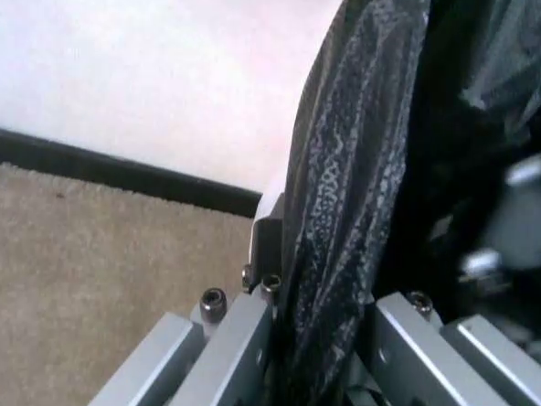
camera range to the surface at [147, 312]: 429 millimeters.
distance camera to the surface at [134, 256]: 461 millimeters.
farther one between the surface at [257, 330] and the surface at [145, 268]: The surface at [145, 268].
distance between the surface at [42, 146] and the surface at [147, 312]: 243 millimeters.
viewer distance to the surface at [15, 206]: 418 millimeters.
